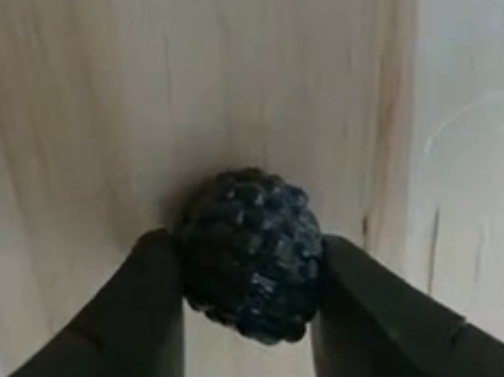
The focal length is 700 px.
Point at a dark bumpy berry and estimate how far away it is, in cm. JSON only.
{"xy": [252, 255], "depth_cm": 9.4}
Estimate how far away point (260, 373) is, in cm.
12.4
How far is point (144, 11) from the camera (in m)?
0.095
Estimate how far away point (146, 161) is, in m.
0.104
